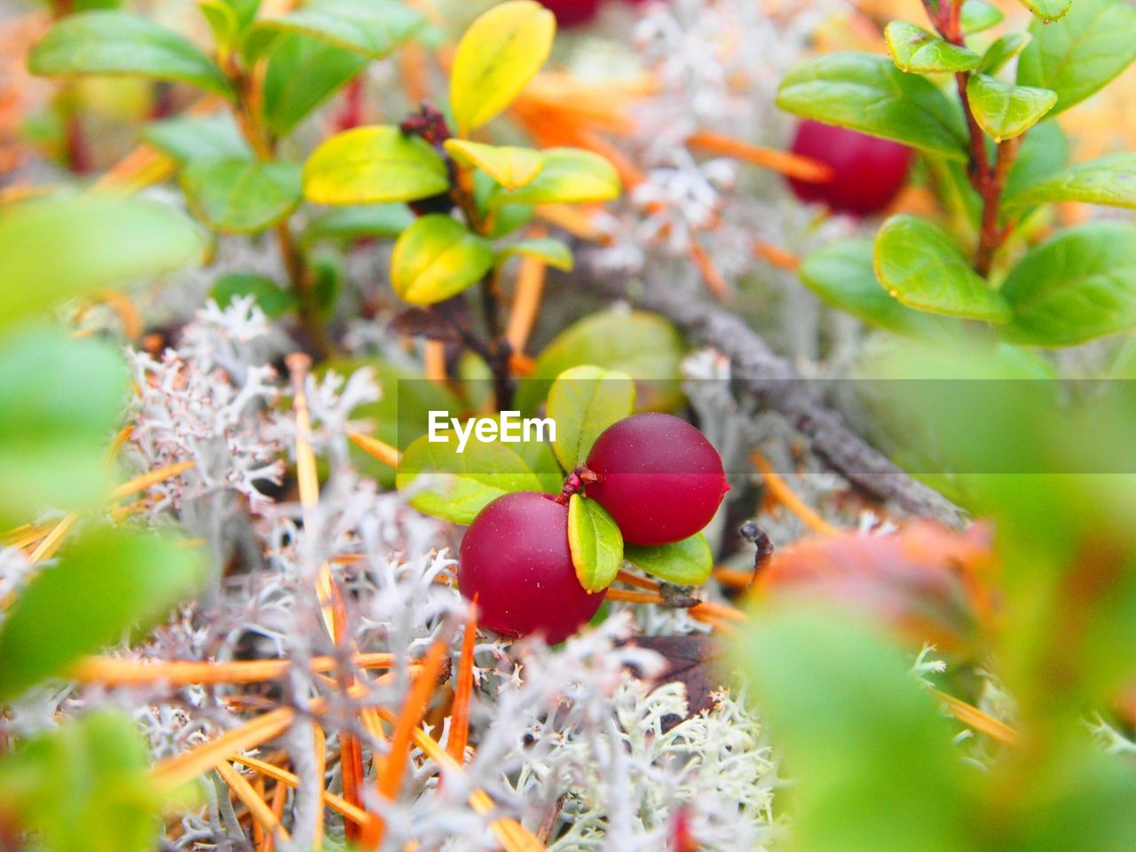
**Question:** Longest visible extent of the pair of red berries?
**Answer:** 1.6cm

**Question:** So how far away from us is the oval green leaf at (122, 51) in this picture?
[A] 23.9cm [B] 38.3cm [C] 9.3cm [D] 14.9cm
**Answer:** C

